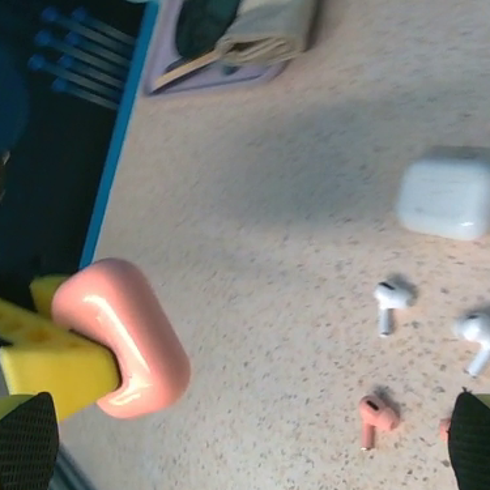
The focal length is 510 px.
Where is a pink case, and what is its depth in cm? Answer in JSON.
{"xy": [109, 303], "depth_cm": 17.8}
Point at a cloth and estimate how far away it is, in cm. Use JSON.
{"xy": [265, 34], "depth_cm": 40.1}
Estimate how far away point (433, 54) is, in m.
0.335
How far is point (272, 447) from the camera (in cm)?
36.1
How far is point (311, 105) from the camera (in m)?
0.422
